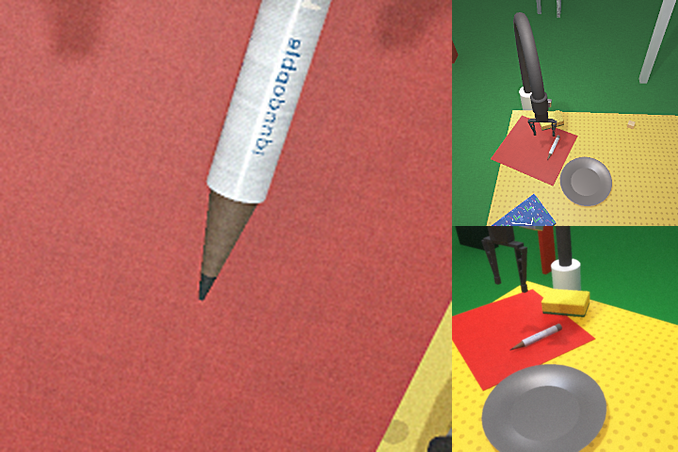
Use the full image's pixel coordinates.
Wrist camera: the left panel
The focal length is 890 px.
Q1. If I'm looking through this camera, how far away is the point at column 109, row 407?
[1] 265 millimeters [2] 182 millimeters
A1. 1

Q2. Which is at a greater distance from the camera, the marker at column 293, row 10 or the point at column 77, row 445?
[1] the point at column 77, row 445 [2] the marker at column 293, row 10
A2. 1

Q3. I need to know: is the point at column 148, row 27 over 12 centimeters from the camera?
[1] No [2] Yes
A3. 2

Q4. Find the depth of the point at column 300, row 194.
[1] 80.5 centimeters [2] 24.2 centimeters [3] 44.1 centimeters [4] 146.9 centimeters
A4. 2

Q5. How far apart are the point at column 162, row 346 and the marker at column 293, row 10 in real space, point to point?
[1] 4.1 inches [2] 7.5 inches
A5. 1

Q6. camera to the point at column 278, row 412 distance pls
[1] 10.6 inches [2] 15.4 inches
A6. 1

